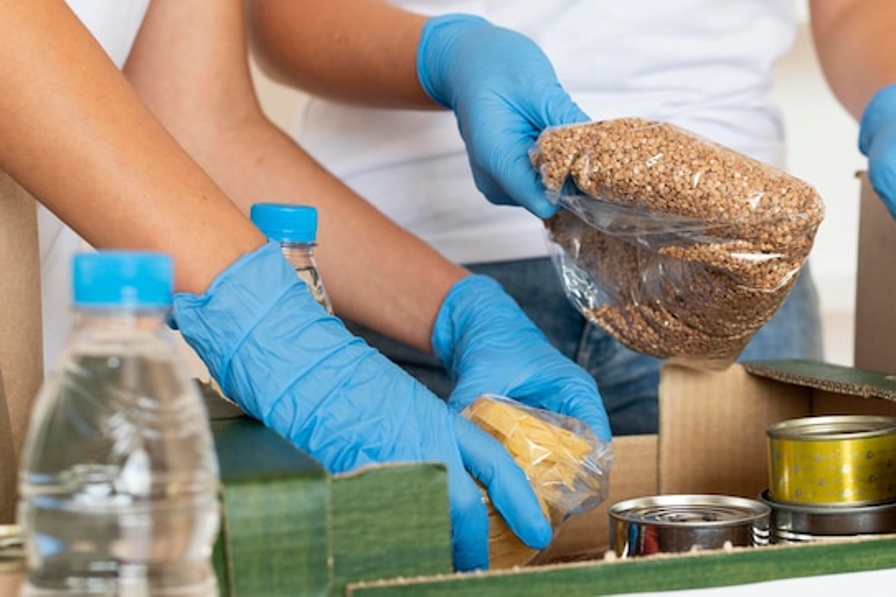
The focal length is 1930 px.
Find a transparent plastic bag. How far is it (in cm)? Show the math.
Pixel: (674, 235)
Endpoints: (532, 159), (786, 294)
Size in the image = sqrt((786 - 532)^2 + (294 - 159)^2) = 288 px
Physical size: about 17.3 cm
Distance = focal length * physical size / size in the image = 1930 * 17.3 / 288 = 115.9 cm
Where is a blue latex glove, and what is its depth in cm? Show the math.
Pixel: (345, 398)
Endpoints: (177, 296), (547, 543)
Size in the image = sqrt((547 - 177)^2 + (543 - 296)^2) = 445 px
Physical size: about 24.8 cm
Distance = focal length * physical size / size in the image = 1930 * 24.8 / 445 = 107.6 cm
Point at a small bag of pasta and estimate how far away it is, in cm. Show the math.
Pixel: (543, 465)
Endpoints: (538, 409), (540, 553)
Size in the image = sqrt((540 - 538)^2 + (553 - 409)^2) = 144 px
Physical size: about 8.4 cm
Distance = focal length * physical size / size in the image = 1930 * 8.4 / 144 = 112.6 cm
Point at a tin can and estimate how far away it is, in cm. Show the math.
Pixel: (685, 523)
Endpoints: (611, 528), (766, 520)
Size in the image = sqrt((766 - 611)^2 + (528 - 520)^2) = 155 px
Physical size: about 8.3 cm
Distance = focal length * physical size / size in the image = 1930 * 8.3 / 155 = 103.3 cm
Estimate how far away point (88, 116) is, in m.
1.04
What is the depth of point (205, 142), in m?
1.44
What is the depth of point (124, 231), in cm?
106.0
